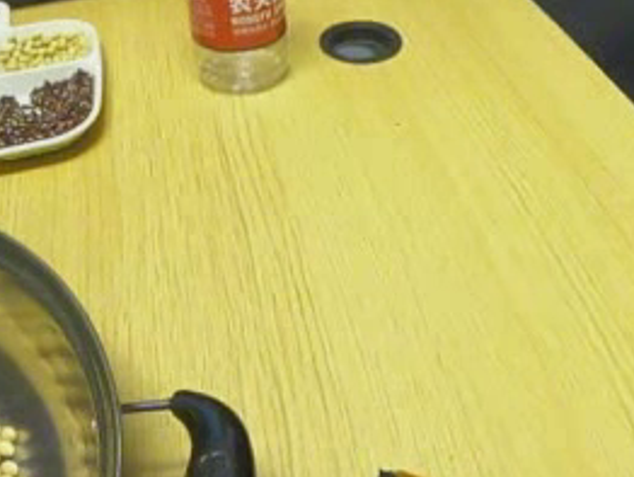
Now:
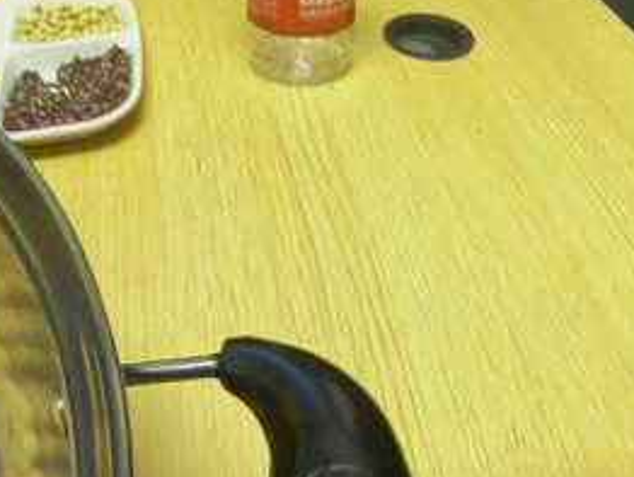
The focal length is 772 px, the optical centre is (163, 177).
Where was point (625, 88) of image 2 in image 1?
[540, 76]
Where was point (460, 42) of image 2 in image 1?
[390, 44]
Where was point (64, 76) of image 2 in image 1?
[35, 98]
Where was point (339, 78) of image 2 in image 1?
[277, 85]
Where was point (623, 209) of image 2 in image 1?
[526, 186]
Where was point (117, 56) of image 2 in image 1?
[81, 78]
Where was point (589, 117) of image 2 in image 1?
[502, 105]
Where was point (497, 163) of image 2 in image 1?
[412, 152]
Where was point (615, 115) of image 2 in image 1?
[527, 101]
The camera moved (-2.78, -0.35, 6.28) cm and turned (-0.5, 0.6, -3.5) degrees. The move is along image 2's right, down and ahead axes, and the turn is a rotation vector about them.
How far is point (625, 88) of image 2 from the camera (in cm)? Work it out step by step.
In image 1: (540, 76)
Lens distortion: too large to triangulate
Estimated depth ≈ 39.2 cm
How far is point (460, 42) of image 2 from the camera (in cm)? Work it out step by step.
In image 1: (390, 44)
Lens distortion: too large to triangulate
Estimated depth ≈ 43.9 cm
